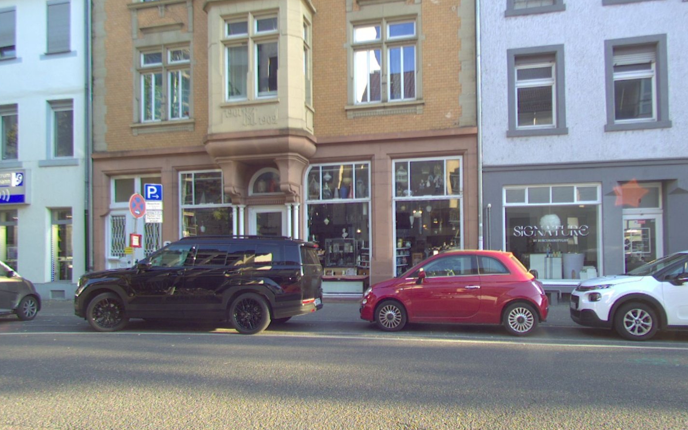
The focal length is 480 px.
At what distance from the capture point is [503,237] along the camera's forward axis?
12.2 meters

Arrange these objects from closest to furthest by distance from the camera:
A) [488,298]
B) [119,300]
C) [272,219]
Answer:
[488,298] < [119,300] < [272,219]

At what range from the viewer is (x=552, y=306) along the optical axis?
28.0 feet

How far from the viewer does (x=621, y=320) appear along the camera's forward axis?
7.57 metres

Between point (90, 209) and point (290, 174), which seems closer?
point (290, 174)

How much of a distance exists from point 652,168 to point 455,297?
6803 mm

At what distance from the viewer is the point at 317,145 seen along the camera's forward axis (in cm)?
1356

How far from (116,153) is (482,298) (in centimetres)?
1208

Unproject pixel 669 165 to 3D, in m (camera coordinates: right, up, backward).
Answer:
(7.83, 1.15, -11.42)

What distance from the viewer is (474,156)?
12545 mm

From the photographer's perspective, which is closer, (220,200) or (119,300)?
(119,300)

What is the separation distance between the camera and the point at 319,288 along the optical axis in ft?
30.7

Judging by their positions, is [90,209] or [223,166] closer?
[223,166]

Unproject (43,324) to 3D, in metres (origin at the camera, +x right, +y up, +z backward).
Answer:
(-6.60, -2.34, -10.62)

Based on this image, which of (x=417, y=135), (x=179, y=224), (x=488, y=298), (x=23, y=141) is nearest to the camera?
(x=488, y=298)

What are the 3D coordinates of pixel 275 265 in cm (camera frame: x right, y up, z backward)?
(-121, -88, -851)

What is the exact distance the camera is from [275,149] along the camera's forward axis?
41.5ft

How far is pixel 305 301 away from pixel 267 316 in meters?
0.70

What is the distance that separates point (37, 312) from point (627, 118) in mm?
15034

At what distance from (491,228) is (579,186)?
2.38 meters

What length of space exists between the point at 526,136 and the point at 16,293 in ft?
41.6

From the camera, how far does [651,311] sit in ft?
24.7

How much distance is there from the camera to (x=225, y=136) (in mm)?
12841
